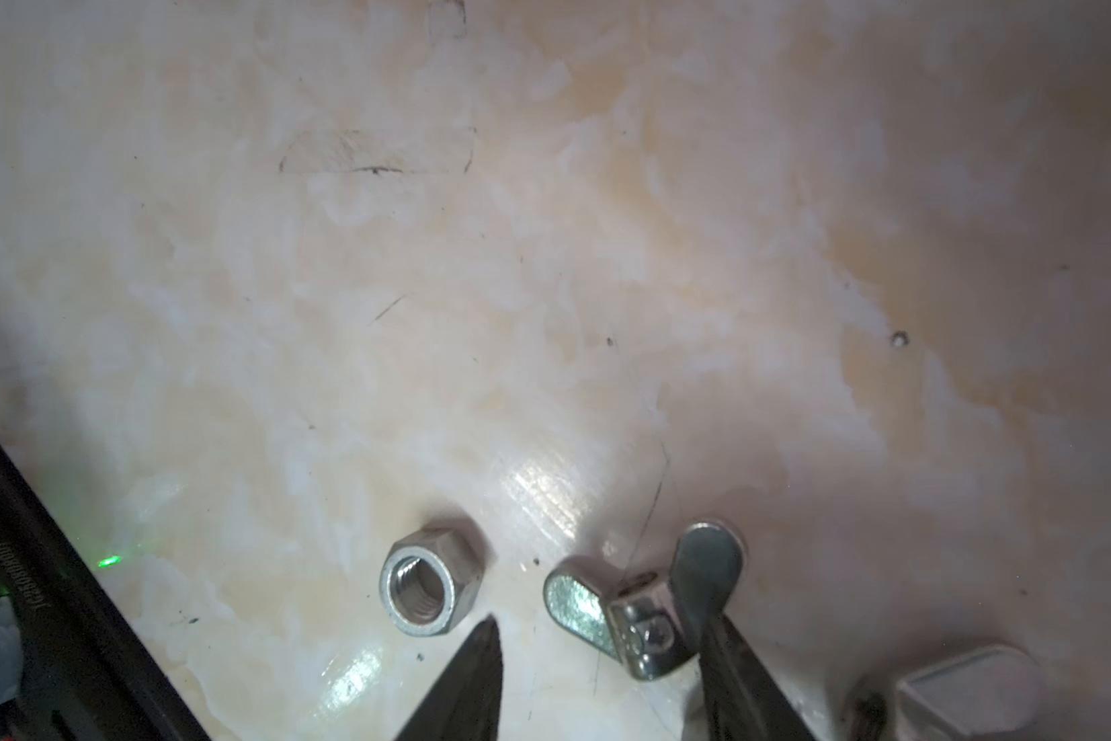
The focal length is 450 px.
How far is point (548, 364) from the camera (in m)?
0.123
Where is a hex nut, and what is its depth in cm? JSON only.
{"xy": [432, 573], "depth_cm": 12.6}
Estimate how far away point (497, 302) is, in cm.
12.6
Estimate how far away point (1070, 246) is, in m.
0.092
